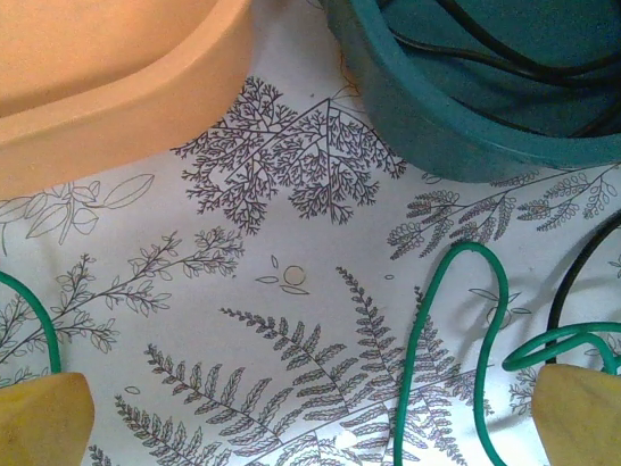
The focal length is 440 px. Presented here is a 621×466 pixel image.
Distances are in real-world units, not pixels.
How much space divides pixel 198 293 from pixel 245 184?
0.139ft

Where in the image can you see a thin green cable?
(486, 350)

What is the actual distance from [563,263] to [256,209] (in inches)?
4.40

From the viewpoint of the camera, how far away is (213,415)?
14.9 centimetres

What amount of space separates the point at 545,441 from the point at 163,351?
0.116m

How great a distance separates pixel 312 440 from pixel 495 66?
150mm

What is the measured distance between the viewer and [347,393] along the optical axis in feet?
0.496

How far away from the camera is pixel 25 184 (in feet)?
0.451

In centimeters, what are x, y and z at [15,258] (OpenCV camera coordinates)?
(-10.6, 0.9, 15.6)

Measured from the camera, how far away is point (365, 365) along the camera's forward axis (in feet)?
0.501

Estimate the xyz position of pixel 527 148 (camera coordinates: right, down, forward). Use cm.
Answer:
(4.7, -1.8, 9.5)

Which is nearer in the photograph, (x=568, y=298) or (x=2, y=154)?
(x=2, y=154)

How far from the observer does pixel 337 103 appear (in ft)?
0.546

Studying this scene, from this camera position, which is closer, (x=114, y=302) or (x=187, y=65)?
(x=187, y=65)

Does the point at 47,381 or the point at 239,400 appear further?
the point at 239,400

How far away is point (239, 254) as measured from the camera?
0.517 ft

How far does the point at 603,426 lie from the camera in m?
0.074

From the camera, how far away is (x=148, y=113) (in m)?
0.109
